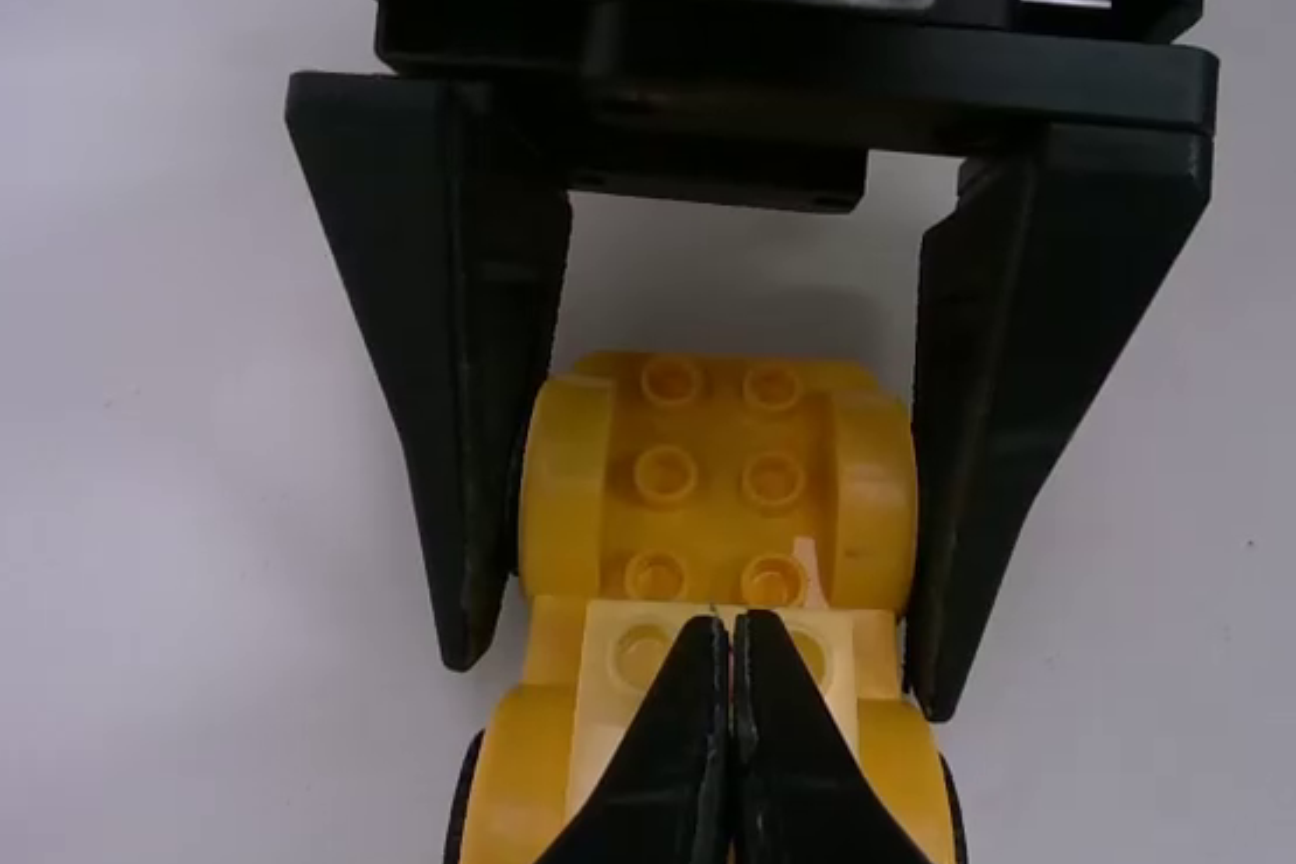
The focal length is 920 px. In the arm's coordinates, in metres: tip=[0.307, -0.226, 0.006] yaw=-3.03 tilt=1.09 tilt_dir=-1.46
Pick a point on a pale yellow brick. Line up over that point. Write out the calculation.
Pale yellow brick: at (633, 666)
Going straight down, the gripper lands at: (725, 761)
Gap right in the image: about -0.010 m
Gap up in the image: about 0.002 m
Image right, in the arm's axes = (cos(yaw), sin(yaw)) = (cos(-3.03), sin(-3.03)) = (-0.994, -0.111)
Image up, in the arm's axes = (-sin(yaw), cos(yaw)) = (0.111, -0.994)
Move = gap right * image right + gap up * image up = -0.010 * (-0.994, -0.111) + 0.002 * (0.111, -0.994) = (0.010, -0.001) m
Target = tip + move = (0.307, -0.226) + (0.010, -0.001) = (0.317, -0.227) m
Distance to move = sqrt(0.010^2 + (-0.001)^2) = 0.010 m
Lined up to begin with (within 0.02 m)? 0.010 < 0.02, so yes
